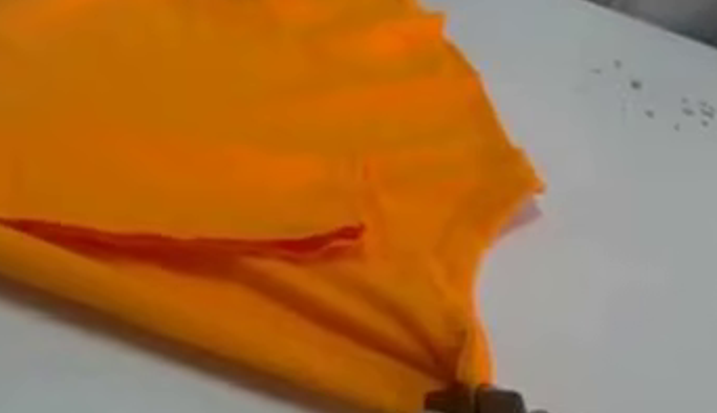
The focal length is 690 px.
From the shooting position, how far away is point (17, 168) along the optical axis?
10.96 inches

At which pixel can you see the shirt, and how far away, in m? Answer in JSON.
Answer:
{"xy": [179, 120], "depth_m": 0.325}

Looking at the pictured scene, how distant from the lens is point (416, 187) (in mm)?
319

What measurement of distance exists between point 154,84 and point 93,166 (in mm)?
74

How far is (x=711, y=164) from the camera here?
41.1 centimetres

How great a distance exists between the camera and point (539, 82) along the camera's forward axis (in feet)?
1.467

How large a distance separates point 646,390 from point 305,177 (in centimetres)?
16.5

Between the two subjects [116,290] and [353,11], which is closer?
[116,290]

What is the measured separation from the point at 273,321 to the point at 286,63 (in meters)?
0.184

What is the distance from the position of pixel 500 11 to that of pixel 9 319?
423mm

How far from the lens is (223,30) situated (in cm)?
40.2

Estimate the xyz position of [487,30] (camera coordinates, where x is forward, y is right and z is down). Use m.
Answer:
(0.498, 0.095, -0.128)

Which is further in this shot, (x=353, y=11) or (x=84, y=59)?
(x=353, y=11)

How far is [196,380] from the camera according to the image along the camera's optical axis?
22.2 centimetres

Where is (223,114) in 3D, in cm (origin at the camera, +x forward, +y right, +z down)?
(33.5, -6.2, -4.3)

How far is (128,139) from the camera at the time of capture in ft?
1.003

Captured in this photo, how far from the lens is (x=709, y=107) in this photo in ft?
1.570

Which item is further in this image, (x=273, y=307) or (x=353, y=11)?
(x=353, y=11)
